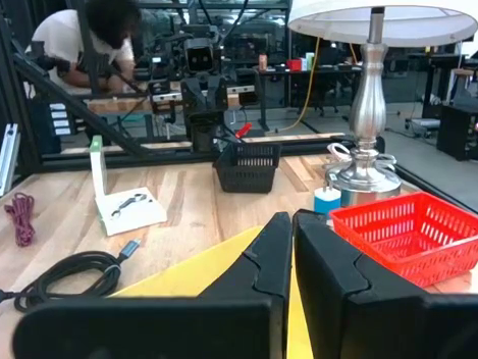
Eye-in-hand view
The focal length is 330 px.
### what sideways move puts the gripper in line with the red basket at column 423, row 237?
0.199 m to the right

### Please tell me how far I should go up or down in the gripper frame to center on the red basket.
0.179 m down

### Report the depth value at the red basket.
0.442 m

